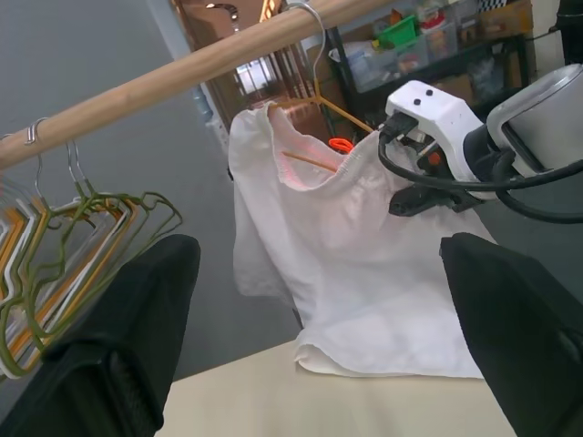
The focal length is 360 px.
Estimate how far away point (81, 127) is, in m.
0.338
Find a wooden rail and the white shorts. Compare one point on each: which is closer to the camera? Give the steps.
Wooden rail: at (165, 82), depth ~ 32.5 cm
White shorts: at (346, 274), depth ~ 42.0 cm
Compare the depths: 32.5 < 42.0
Closer to the camera: wooden rail
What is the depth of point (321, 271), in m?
0.437
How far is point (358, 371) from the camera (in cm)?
34.0
